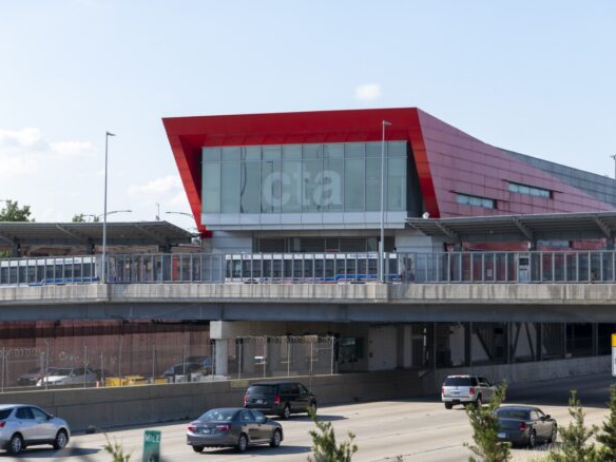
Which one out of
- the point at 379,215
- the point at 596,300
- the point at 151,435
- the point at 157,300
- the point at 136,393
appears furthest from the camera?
the point at 379,215

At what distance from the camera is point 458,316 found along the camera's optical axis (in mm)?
57176

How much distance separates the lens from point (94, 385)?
4741 centimetres

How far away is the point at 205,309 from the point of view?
6284 centimetres

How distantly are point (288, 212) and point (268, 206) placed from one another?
1.45 meters

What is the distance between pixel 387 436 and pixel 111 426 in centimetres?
1005

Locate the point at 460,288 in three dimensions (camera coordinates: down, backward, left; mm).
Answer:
(2616, -54987, -6937)

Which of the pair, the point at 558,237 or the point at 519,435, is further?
the point at 558,237

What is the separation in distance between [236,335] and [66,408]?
2363 cm

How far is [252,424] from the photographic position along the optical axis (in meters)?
35.3

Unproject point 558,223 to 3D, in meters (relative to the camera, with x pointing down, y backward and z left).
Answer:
(-0.42, -63.84, -13.23)

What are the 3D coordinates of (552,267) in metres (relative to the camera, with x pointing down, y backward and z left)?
(1.68, -55.64, -11.24)

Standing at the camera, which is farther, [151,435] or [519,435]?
[519,435]

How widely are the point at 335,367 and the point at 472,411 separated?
143 ft

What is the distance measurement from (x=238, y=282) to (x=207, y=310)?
87.1 inches

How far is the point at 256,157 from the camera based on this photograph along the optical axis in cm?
7898

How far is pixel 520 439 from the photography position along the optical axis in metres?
36.1

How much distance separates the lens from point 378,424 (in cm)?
4449

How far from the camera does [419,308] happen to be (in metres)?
58.3

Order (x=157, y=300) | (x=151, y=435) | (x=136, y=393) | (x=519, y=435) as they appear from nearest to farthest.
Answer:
(x=151, y=435) < (x=519, y=435) < (x=136, y=393) < (x=157, y=300)

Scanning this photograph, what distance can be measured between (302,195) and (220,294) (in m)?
18.7

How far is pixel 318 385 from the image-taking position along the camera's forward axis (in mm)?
55661

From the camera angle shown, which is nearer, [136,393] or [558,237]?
[136,393]
